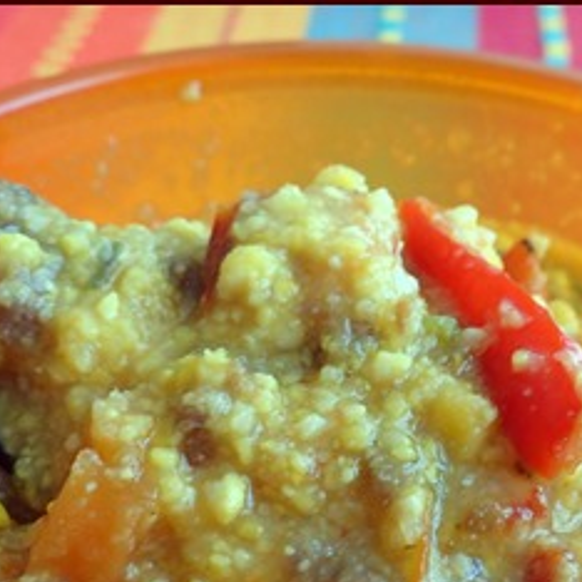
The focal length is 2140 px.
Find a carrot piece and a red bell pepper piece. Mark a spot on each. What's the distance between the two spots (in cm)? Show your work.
Carrot piece: pixel (93, 531), depth ≈ 18.2 cm
Red bell pepper piece: pixel (508, 346), depth ≈ 18.8 cm
Offset across the image ≈ 3.9 cm
Depth offset = 18.8 - 18.2 = 0.6 cm
Straight-line distance = √(offset across the image² + depth offset²) = √(3.9² + 0.6²) = 3.9 cm
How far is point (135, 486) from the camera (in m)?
0.18
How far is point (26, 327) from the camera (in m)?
0.19
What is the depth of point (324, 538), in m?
0.18
